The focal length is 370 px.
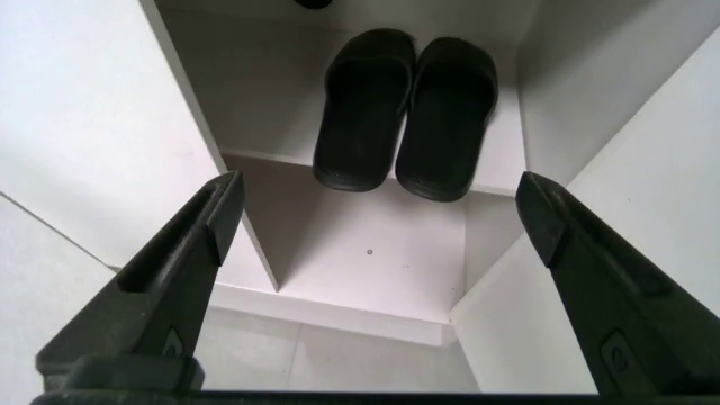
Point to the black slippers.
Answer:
(441,126)

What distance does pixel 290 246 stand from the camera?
1.862ft
